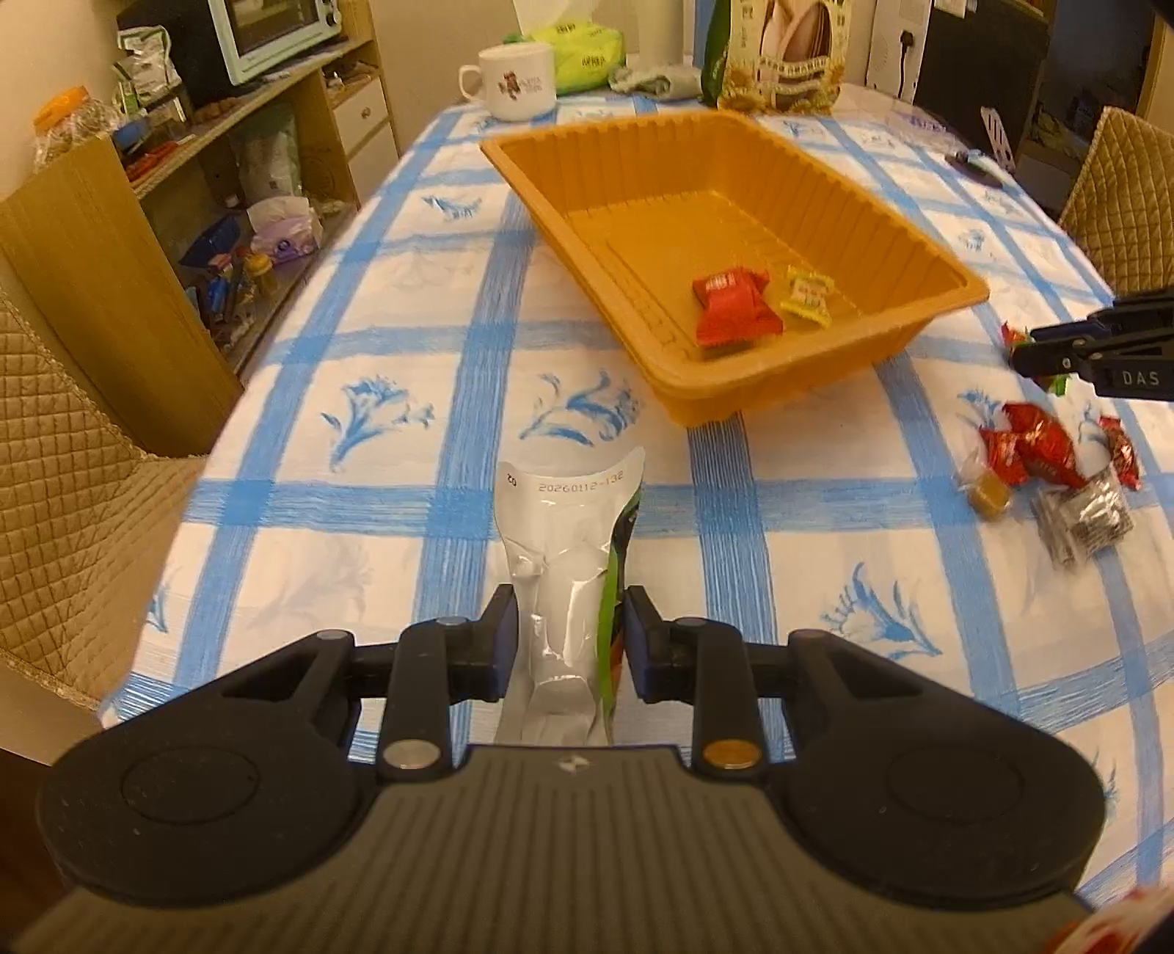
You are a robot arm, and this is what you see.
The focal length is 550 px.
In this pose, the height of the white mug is 83mm.
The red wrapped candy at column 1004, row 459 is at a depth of 220mm.
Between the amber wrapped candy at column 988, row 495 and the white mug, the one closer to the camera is the amber wrapped candy.
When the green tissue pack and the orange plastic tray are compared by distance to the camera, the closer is the orange plastic tray.
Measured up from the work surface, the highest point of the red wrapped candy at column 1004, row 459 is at 17mm.
